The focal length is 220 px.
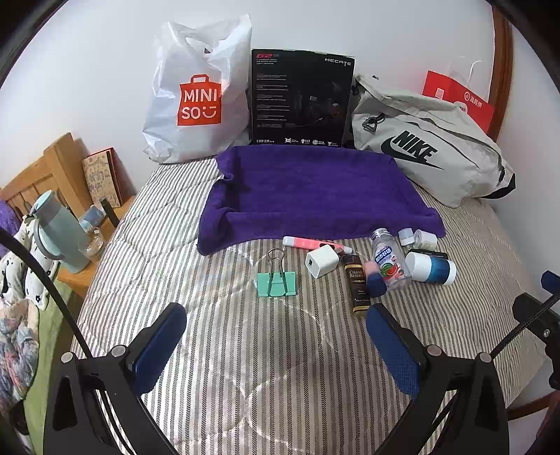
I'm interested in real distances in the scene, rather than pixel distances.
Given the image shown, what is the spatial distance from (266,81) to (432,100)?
35.9cm

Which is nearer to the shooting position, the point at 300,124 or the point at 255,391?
the point at 255,391

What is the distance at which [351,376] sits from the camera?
0.174 metres

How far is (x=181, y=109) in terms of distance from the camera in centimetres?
32.6

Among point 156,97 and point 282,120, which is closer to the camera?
point 156,97

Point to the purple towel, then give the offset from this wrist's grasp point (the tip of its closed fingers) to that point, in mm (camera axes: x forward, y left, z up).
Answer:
(315, 193), offset (220, -65, 118)

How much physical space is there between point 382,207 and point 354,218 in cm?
10.7

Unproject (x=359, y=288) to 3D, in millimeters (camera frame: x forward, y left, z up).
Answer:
(230, -95, -52)

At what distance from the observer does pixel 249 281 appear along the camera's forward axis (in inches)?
9.75

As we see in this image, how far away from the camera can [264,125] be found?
430 millimetres

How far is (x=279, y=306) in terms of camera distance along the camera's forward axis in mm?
227

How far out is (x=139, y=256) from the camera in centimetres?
26.8

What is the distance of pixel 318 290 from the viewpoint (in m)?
0.240

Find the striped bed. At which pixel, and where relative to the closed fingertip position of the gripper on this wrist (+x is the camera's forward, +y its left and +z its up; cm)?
(245,350), offset (6.3, 3.1, -7.2)

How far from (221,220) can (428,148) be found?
16.35 inches

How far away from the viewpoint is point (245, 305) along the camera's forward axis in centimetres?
22.8

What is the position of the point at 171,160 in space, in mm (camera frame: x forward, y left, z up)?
(411, 233, 184)

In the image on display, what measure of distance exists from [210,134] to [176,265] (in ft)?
0.896

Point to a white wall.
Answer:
[88, 70]

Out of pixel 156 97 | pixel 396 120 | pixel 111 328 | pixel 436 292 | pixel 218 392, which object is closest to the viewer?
pixel 218 392
